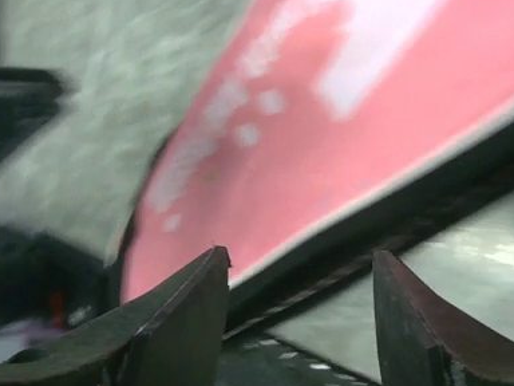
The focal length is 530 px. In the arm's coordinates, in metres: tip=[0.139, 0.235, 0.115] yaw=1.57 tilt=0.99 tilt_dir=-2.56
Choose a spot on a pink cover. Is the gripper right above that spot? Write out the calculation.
Pink cover: at (423, 8)
Spot straight below the gripper: (462, 220)
Offset right in the picture: about -0.004 m
Offset up in the picture: about 0.084 m
Picture right, in the arm's axes = (cos(yaw), sin(yaw)) = (cos(1.57), sin(1.57)) = (0.001, 1.000)
Picture up, in the arm's axes = (-sin(yaw), cos(yaw)) = (-1.000, 0.001)
Move = offset right * picture right + offset up * picture up = -0.004 * (0.001, 1.000) + 0.084 * (-1.000, 0.001) = (-0.084, -0.004) m
Goal = tip + move = (0.139, 0.235) + (-0.084, -0.004) = (0.055, 0.231) m
Length of the move = sqrt((-0.084)^2 + (-0.004)^2) = 0.084 m
Lined up (within 0.02 m)? 0.084 >= 0.02, so no
